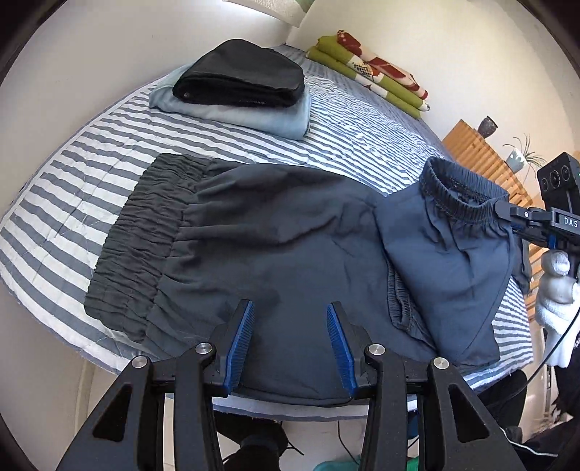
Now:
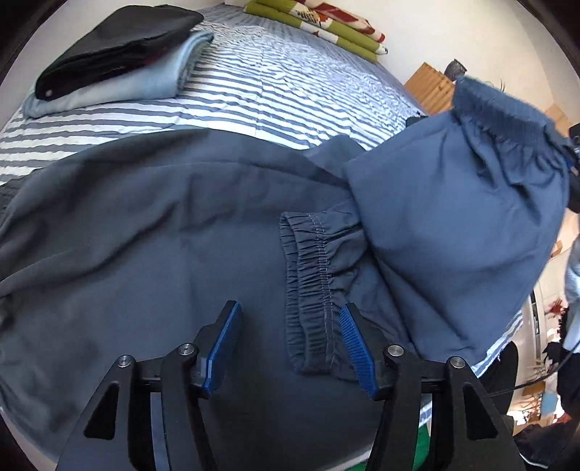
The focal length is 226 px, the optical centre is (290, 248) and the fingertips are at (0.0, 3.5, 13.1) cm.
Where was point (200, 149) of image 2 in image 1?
[346, 187]
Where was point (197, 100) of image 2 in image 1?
[314, 147]
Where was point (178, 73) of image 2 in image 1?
[307, 124]
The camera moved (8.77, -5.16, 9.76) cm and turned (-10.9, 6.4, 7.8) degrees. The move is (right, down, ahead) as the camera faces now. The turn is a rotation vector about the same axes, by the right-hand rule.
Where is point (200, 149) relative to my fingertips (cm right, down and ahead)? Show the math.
In image 1: (346, 187)
Lens distortion: too large to triangulate
Depth ≈ 14.4 cm
Right of the camera ≈ -6.6 cm
Down from the camera ≈ -7.3 cm
Offset = (right, down, depth) − fingertips = (-6.6, -7.3, 14.4) − (0.0, 3.5, 13.1) = (-6.6, -10.8, 1.3) cm
Between the fingers? no
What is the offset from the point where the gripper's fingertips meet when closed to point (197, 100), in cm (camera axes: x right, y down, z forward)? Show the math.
In image 1: (314, 147)
Lens distortion: too large to triangulate
Depth ≈ 20.9 cm
Right of the camera ≈ -11.1 cm
Down from the camera ≈ -17.6 cm
Offset = (right, down, depth) − fingertips = (-11.1, -17.6, 20.9) − (0.0, 3.5, 13.1) = (-11.1, -21.1, 7.8) cm
Between the fingers? no
